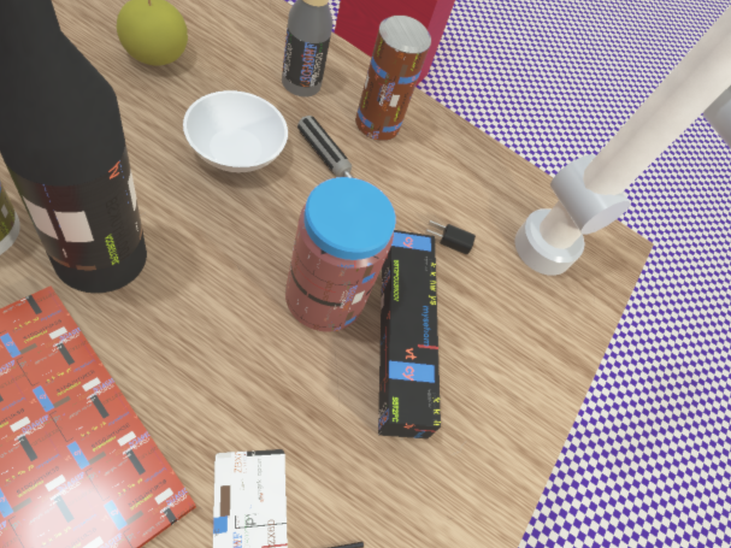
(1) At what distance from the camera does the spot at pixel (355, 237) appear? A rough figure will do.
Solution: 44 centimetres, roughly.
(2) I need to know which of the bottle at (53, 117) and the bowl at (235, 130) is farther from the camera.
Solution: The bowl is more distant.
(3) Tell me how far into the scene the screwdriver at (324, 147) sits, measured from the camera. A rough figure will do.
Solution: Looks like 64 centimetres.
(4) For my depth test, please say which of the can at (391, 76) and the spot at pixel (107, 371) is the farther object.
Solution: The can at (391, 76) is deeper.
